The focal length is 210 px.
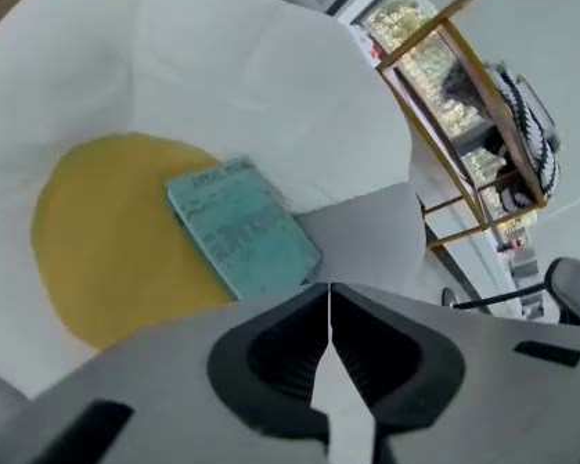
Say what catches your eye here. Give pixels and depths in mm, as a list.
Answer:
- book [244,233]: 359 mm

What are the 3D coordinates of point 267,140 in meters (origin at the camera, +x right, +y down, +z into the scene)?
(-0.049, -0.182, 0.397)

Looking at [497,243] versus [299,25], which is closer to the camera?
[299,25]

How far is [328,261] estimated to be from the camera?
1.429 ft

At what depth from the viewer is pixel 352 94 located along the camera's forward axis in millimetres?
357

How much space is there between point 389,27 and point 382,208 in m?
1.064

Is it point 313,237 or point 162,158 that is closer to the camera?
point 162,158

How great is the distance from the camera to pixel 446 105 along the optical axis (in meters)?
0.811

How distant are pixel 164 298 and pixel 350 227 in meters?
0.358

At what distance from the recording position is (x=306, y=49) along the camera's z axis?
0.992ft

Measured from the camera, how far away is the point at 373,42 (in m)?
0.712

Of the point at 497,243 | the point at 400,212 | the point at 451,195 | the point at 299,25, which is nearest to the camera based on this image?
the point at 299,25

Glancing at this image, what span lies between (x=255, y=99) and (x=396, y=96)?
398mm

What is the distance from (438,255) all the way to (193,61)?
1762mm

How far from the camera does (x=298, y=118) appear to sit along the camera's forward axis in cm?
37.4

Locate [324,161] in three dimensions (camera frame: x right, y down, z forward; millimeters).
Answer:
(70, -146, 413)

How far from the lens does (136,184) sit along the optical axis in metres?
0.297

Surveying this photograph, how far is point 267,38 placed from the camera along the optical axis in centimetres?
28.1
